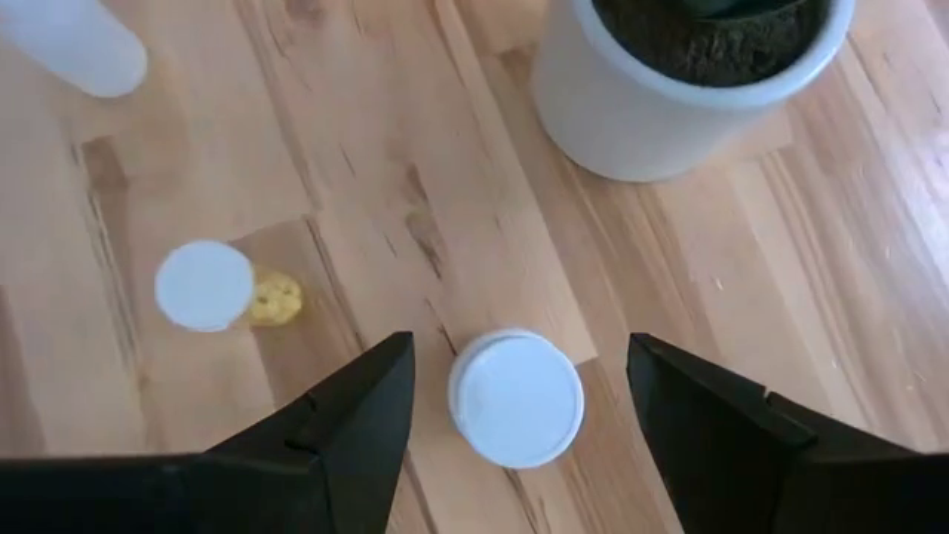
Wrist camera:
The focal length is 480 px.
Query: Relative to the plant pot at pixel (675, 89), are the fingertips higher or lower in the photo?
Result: lower
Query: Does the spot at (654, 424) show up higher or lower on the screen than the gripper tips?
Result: lower
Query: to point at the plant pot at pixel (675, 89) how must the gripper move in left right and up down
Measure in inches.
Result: 1.9 right and 2.2 up
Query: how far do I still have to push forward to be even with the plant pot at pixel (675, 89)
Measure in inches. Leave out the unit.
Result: 2.4
